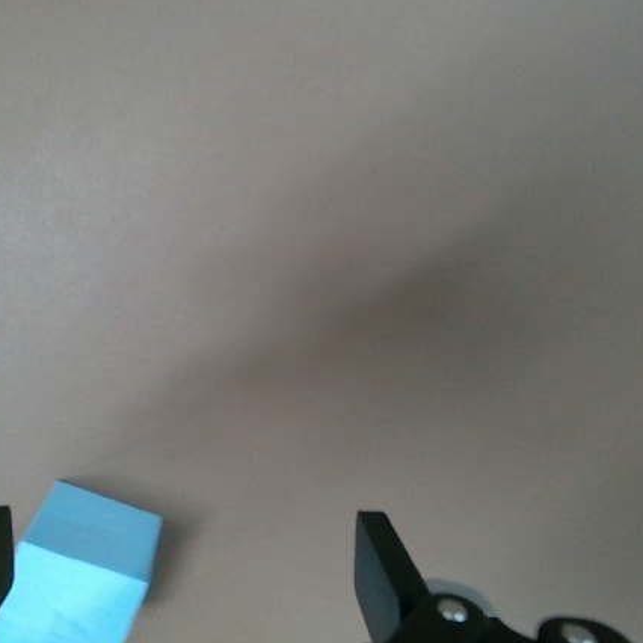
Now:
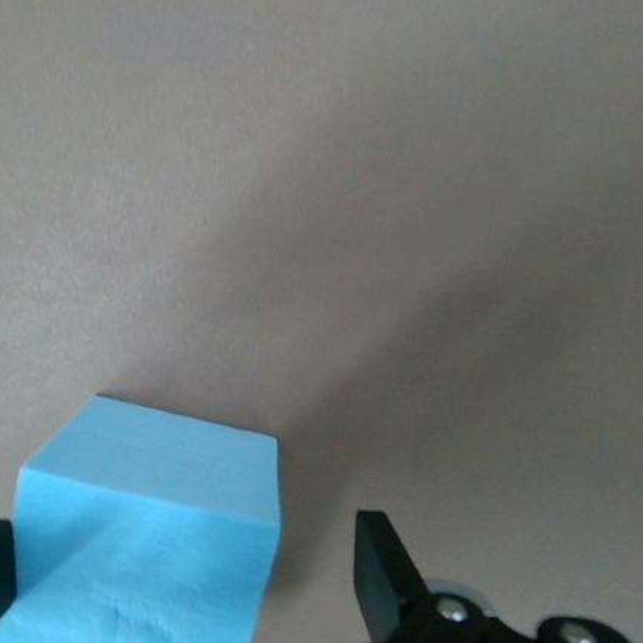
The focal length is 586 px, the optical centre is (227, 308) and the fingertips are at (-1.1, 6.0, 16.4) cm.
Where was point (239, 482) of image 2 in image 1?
[131, 549]
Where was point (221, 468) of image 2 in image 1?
[124, 540]
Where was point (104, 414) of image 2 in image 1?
[64, 496]
